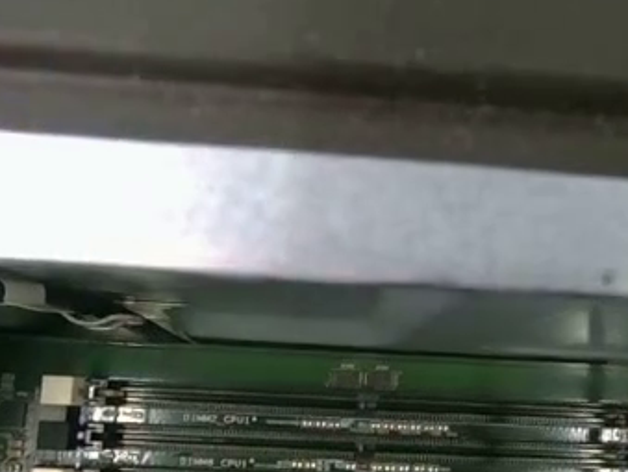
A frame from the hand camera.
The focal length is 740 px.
The estimated depth of the point at (71, 422) from the camera is 16.8 cm.
As far as I can tell, the point at (330, 415) is 18.2 cm from the camera.
In this image, the depth of the case wall located at (386, 223) is roughly 3.9 cm.
From the viewpoint of this photo, the point at (308, 374) is 18.5 cm away.
The range from the camera to the point at (84, 380) is 17.2 cm.
The camera sees the point at (530, 387) at a depth of 18.3 cm.
